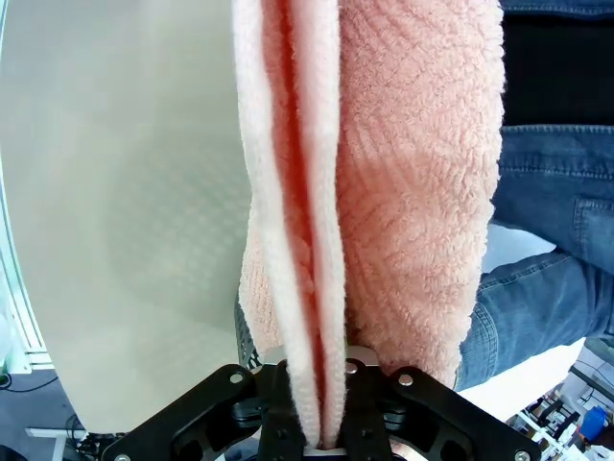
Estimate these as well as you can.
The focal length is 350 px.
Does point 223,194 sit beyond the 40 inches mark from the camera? Nope.
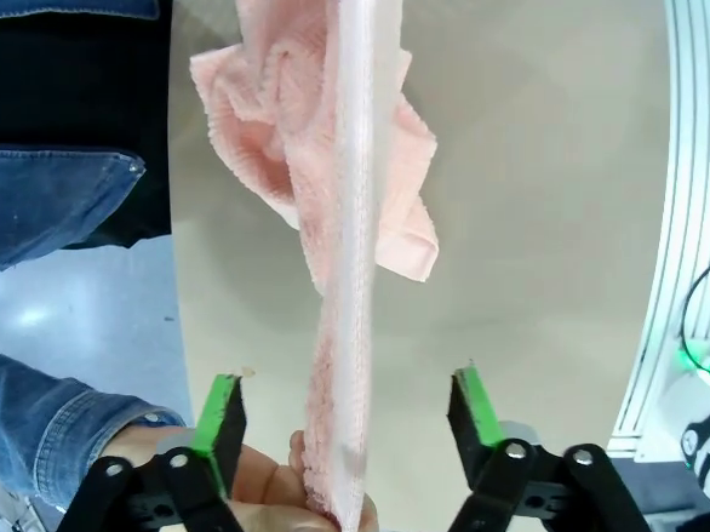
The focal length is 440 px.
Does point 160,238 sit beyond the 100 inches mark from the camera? Nope.
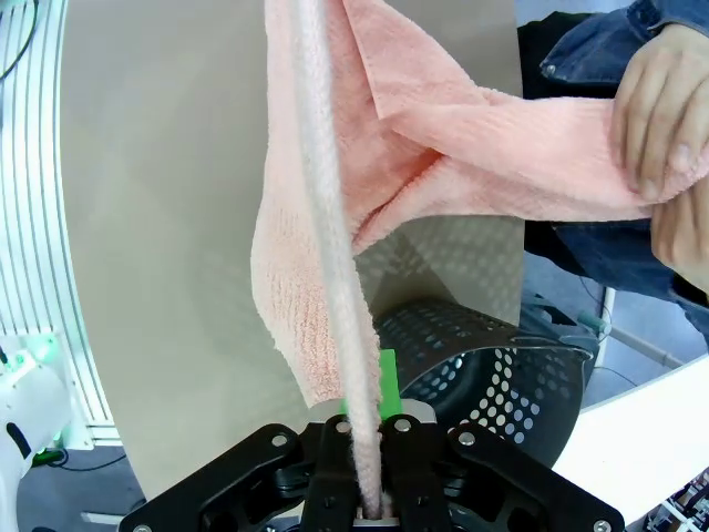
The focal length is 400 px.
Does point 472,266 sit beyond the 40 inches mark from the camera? Nope.
